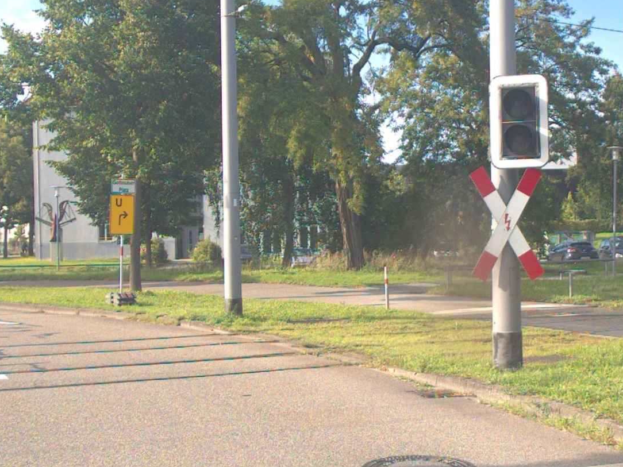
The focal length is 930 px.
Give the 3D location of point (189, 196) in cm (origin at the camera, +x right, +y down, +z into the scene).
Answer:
(-500, -146, 3859)

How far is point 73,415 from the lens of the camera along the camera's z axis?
27.8ft

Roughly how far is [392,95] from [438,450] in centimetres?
3123

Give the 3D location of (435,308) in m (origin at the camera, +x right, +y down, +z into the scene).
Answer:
(2.73, 1.57, 20.27)

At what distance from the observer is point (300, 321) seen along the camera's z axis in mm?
17831

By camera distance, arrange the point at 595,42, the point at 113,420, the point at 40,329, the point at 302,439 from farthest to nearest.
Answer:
the point at 595,42 → the point at 40,329 → the point at 113,420 → the point at 302,439

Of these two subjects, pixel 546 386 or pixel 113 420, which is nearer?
pixel 113 420

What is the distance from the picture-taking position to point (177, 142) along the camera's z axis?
2296cm

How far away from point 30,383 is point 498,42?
101 ft

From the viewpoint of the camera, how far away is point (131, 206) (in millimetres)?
21920

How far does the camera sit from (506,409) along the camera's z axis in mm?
8472

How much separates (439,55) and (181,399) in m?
29.3

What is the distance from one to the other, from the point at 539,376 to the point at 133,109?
15.5m

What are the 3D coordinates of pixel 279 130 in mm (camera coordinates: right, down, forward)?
(-883, -2757, 26222)

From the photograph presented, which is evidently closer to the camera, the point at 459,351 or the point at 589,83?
the point at 459,351

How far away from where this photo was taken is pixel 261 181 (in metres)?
38.6

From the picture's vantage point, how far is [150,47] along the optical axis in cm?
2116

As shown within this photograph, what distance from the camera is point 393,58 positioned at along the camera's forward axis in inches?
1397

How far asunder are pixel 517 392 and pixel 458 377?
1315 millimetres

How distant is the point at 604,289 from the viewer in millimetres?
23300

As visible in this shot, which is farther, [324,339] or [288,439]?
[324,339]

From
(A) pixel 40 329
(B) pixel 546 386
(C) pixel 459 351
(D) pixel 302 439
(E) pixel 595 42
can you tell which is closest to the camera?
(D) pixel 302 439

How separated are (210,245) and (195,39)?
40.8 meters
